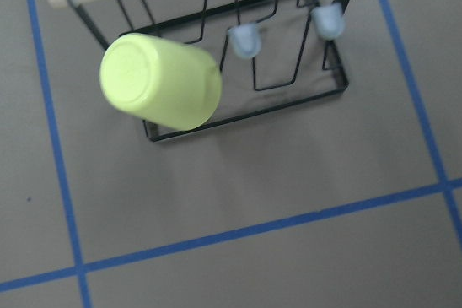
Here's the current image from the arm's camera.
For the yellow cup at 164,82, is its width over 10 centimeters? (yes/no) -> No.
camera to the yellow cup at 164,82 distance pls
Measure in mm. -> 285 millimeters.
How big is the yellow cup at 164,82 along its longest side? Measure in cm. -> 10.4 centimeters.
